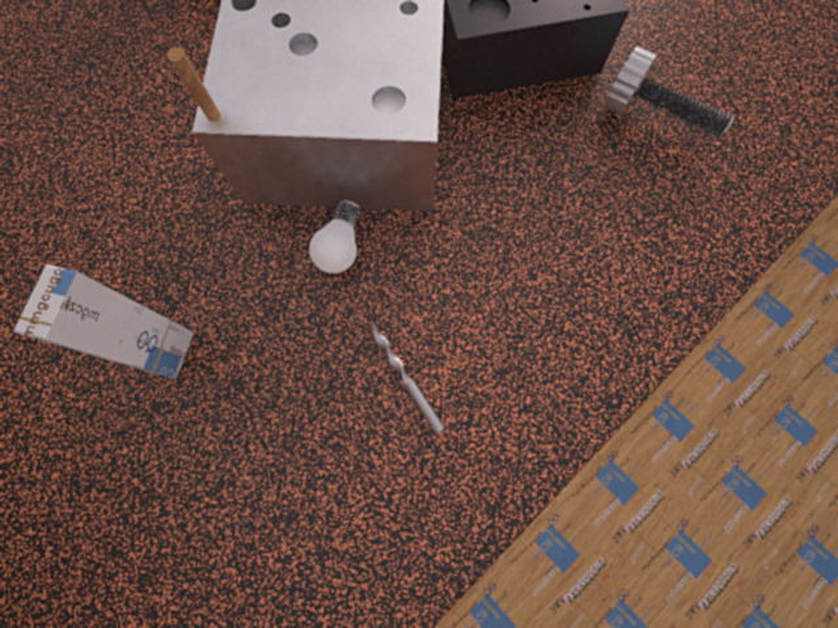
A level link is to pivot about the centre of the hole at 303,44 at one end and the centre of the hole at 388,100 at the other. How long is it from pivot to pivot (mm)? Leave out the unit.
60

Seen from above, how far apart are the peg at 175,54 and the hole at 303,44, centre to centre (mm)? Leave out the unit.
63

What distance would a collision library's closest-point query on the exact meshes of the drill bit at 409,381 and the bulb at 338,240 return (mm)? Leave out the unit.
37

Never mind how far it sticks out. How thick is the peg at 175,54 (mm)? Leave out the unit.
7

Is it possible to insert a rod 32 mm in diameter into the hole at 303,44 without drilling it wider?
No

